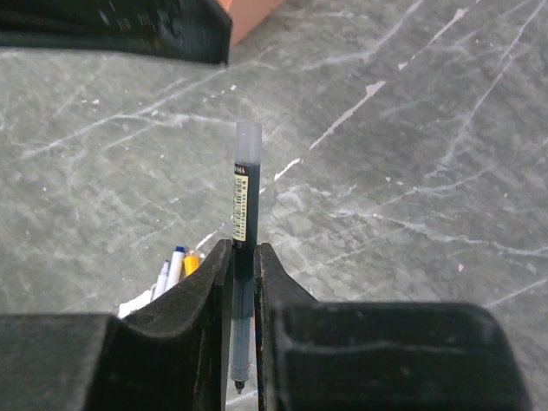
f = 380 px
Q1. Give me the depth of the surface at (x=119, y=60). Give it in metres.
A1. 0.394 metres

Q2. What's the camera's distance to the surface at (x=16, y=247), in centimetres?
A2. 34.5 centimetres

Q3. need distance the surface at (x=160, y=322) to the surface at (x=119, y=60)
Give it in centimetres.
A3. 39.6 centimetres

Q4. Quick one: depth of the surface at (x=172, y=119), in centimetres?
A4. 36.9 centimetres

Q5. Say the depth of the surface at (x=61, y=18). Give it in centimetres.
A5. 8.9 centimetres

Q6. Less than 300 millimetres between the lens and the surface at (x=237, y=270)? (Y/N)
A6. Y

